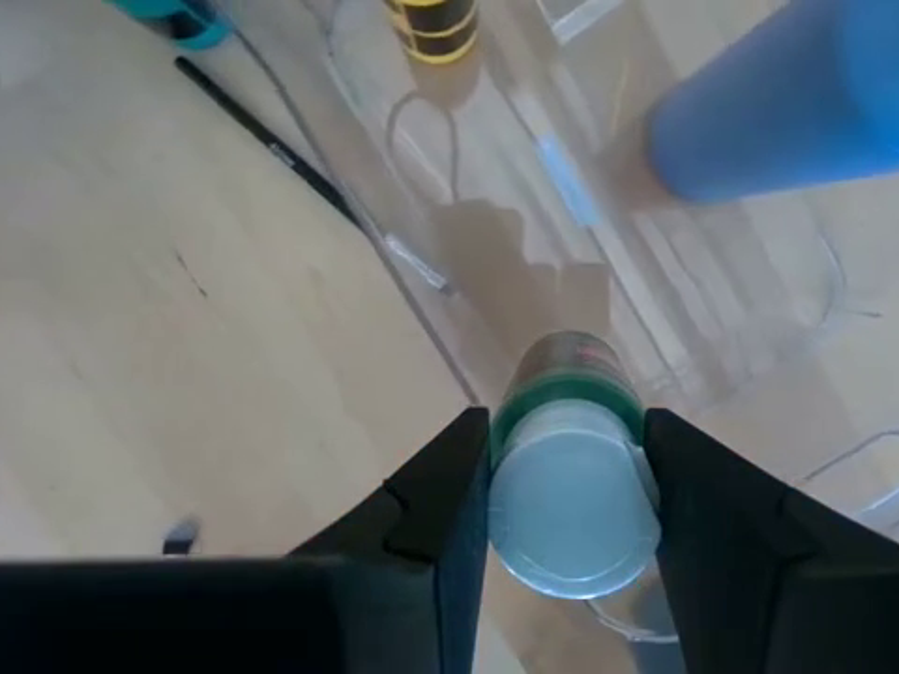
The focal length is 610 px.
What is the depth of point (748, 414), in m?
0.27
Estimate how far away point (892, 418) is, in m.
0.28
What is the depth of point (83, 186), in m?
0.24
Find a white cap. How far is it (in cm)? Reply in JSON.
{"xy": [574, 495], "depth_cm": 8.8}
